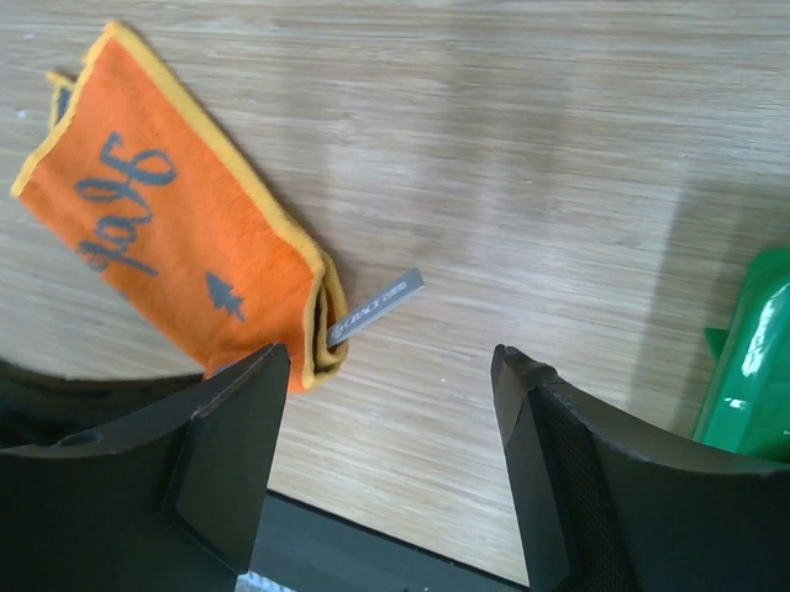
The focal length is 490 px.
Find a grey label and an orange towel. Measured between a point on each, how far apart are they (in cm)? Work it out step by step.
Grey label: at (407, 284), depth ~ 24.0 cm
Orange towel: at (136, 178), depth ~ 28.3 cm
Gap in the image plane ~ 17.2 cm
Depth gap = 28.3 - 24.0 = 4.3 cm
Total distance = sqrt(gap in the image plane**2 + depth gap**2) = sqrt(17.2**2 + 4.3**2) = 17.7 cm
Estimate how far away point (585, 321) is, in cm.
23.2
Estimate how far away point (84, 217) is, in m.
0.306
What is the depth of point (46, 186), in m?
0.305
